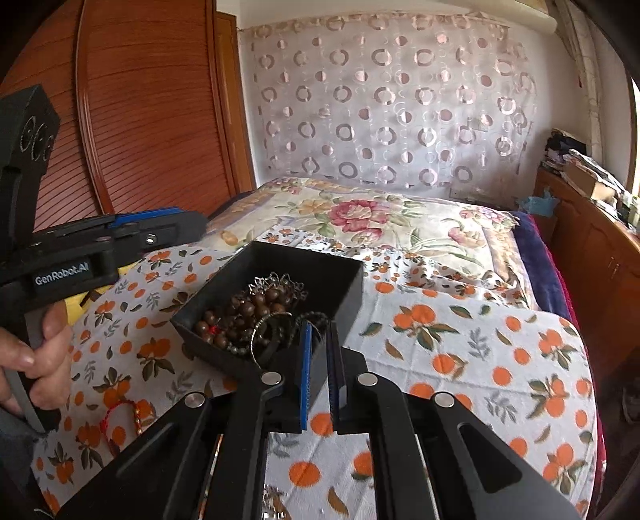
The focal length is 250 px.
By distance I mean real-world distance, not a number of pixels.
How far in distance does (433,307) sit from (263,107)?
2.202 meters

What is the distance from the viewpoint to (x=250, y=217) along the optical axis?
992 mm

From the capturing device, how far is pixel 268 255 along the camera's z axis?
0.850 ft

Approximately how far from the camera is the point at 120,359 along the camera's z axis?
203 millimetres

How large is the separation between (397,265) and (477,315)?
0.511 meters

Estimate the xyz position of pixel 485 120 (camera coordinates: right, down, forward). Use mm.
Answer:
(1209, -1078, 1231)

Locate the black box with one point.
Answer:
(340,297)

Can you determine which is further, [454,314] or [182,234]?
[454,314]

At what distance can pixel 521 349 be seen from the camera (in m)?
0.175

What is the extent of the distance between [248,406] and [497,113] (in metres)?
2.061

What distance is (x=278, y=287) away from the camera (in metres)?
0.245

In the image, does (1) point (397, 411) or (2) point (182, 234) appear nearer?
(1) point (397, 411)

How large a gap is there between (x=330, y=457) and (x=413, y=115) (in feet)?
6.389

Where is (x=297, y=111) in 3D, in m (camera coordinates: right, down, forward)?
(-0.167, -1.302, 1.722)

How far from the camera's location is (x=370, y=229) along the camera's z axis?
3.034 feet

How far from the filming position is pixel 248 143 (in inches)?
78.52

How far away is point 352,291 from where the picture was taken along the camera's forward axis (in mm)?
195

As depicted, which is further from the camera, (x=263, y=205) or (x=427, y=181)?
(x=427, y=181)
